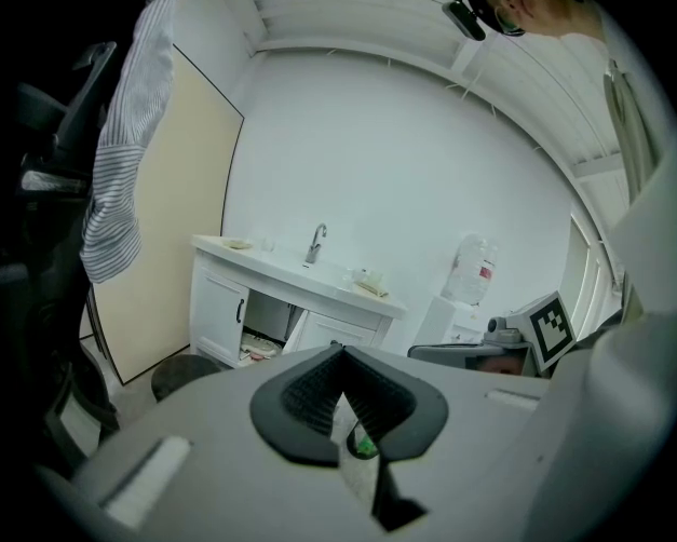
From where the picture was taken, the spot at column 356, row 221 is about 1016 mm away.
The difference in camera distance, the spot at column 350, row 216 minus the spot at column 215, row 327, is 320 mm.
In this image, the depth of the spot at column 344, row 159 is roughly 955 mm.
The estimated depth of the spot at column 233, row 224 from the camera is 1067 mm.
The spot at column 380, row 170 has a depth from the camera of 952 mm.
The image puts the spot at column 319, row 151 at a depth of 956 mm.
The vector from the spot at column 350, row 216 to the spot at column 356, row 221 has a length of 54 mm.
